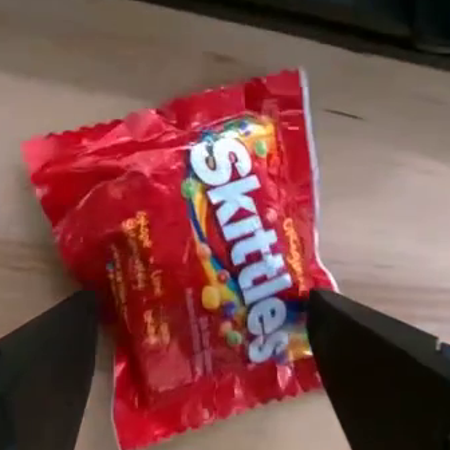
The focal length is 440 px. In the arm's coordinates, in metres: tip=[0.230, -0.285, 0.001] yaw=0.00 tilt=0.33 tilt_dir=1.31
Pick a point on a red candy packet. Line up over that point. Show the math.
Red candy packet: pixel (186, 280)
Where the gripper would land: (209, 305)
Error right in the picture ~ -0.006 m
Error up in the picture ~ 0.007 m
Picture right, in the arm's axes = (cos(yaw), sin(yaw)) = (cos(0.00), sin(0.00)) = (1.000, 0.000)
Picture up, in the arm's axes = (-sin(yaw), cos(yaw)) = (0.000, 1.000)
Move = error right * picture right + error up * picture up = -0.006 * (1.000, 0.000) + 0.007 * (0.000, 1.000) = (-0.006, 0.007) m
Goal = tip + move = (0.230, -0.285) + (-0.006, 0.007) = (0.224, -0.278) m
Length of the move = sqrt((-0.006)**2 + 0.007**2) = 0.009 m
Already lined up (within 0.02 m)? 0.009 < 0.02, so yes
